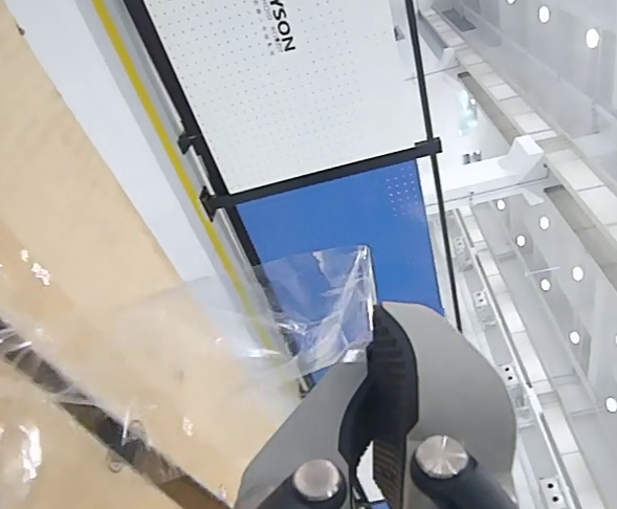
extra depth of the spot at (x=58, y=0) over the spot at (x=455, y=482): 6.0 ft
nearer to lens (the spot at (x=278, y=249) / the spot at (x=468, y=505)): The spot at (x=468, y=505)
the spot at (x=155, y=7) distance from viewpoint: 7.4 ft
which farther the spot at (x=367, y=209) or the spot at (x=396, y=41): The spot at (x=367, y=209)
straight-line distance the spot at (x=278, y=249) to the spot at (x=455, y=482): 9.2 ft
